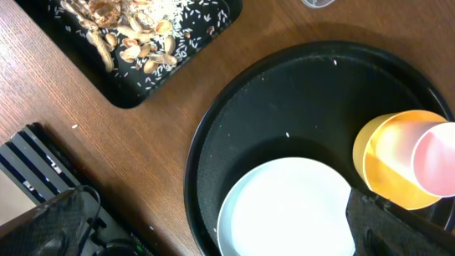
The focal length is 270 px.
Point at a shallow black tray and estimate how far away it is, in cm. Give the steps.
Pixel: (309, 94)
Endpoints: (185, 181), (422, 76)
Size in pixels = sqrt((422 - 185)^2 + (181 - 76)^2) = 259 px
Physical size ≈ 32.8 cm
Depth = focal length * physical size / size in pixels = 270 * 32.8 / 259 = 34.2 cm
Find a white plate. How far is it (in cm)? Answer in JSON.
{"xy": [281, 218], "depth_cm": 36.6}
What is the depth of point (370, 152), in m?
0.322
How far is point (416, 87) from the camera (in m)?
0.349
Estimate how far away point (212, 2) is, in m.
0.333
